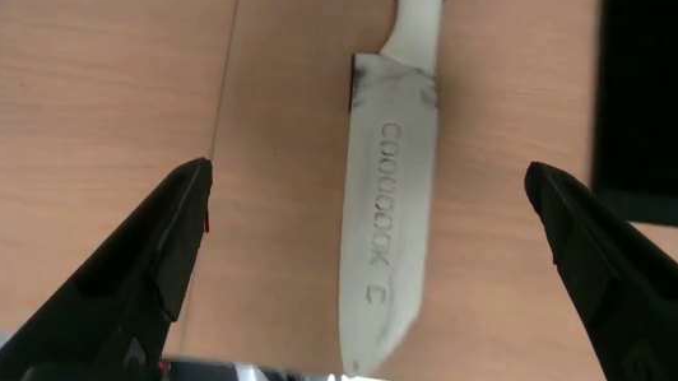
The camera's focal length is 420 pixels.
is the point at <442, 0> closer than 40 centimeters to the camera Yes.
Less than 40 centimeters from the camera: is that where the point at <505, 270> is? Yes.
I'd like the distance from the camera to the point at <384, 60>. 23.0 centimeters.
I'd like the distance from the camera to the point at <530, 273>. 23.0 centimeters.
